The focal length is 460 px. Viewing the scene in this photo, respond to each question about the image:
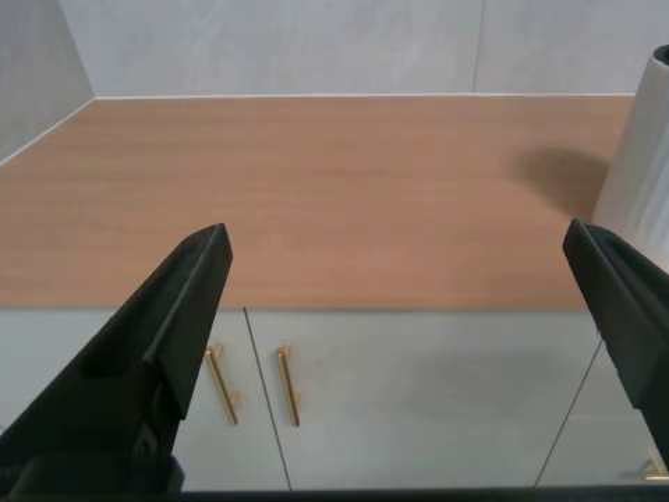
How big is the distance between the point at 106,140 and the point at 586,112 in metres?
0.868

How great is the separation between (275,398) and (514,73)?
76.1 centimetres

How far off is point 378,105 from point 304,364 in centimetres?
55.8

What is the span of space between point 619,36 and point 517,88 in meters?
0.202

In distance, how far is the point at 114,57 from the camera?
92.2 centimetres

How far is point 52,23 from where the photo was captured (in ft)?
2.810

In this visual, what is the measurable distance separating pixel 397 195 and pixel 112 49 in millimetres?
690

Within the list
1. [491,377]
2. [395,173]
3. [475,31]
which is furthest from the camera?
[475,31]

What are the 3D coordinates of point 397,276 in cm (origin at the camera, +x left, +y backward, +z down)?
(-6.7, -47.6, 2.8)

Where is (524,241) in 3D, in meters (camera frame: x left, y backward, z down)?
(-0.220, -0.507, -0.011)

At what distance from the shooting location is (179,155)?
0.736 metres

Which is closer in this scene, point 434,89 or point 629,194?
point 629,194

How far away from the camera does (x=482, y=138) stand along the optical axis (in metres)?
0.735

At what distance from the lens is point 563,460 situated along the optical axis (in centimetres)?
68.6

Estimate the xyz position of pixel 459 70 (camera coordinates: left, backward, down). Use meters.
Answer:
(-0.249, -0.885, -0.362)

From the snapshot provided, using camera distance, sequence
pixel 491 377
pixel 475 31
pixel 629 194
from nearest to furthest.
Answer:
pixel 629 194 → pixel 491 377 → pixel 475 31

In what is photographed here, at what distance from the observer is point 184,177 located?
676 mm

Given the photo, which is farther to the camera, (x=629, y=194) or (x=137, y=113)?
(x=137, y=113)

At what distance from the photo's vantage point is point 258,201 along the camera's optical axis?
0.611 meters

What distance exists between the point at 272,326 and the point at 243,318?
1.24 inches

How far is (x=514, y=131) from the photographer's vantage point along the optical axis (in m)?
0.749

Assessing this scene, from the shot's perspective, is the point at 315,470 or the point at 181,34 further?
the point at 181,34

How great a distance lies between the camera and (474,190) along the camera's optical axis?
604 millimetres
